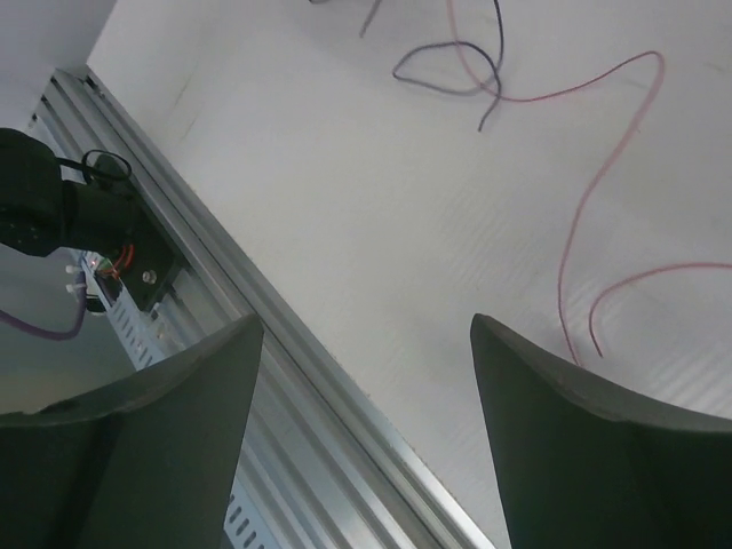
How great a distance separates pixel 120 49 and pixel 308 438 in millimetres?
502

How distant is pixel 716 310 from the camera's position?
214 mm

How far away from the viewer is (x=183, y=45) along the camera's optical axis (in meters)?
0.458

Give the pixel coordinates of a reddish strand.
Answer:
(566, 253)

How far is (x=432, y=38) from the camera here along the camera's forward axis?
1.020ft

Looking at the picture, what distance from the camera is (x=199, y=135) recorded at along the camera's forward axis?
0.426 meters

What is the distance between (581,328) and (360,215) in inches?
6.41

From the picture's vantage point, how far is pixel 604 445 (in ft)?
0.221

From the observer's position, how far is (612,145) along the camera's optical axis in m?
0.246

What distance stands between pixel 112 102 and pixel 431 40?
15.82 inches

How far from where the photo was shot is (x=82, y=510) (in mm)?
62

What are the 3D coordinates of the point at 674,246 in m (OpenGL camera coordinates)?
(0.157, 0.017, -0.226)

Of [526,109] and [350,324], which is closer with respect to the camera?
[526,109]

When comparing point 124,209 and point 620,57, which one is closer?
point 620,57

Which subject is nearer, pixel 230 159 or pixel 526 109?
pixel 526 109

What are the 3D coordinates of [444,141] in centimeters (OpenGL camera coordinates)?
(5.1, 9.3, -29.7)

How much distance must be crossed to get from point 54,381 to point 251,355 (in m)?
0.492

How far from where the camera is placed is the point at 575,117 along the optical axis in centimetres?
25.7
